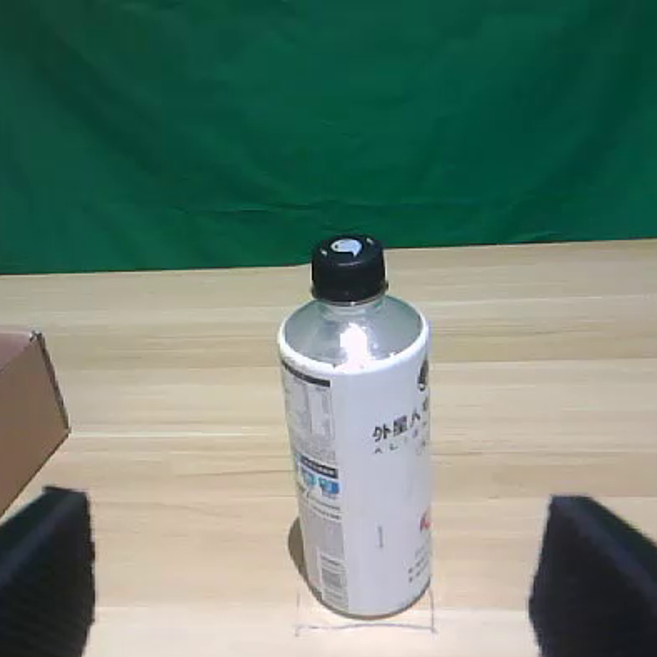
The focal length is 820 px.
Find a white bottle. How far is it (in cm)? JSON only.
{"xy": [359, 444], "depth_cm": 34.5}
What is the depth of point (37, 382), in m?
0.516
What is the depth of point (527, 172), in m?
0.702
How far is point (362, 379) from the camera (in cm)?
32.7
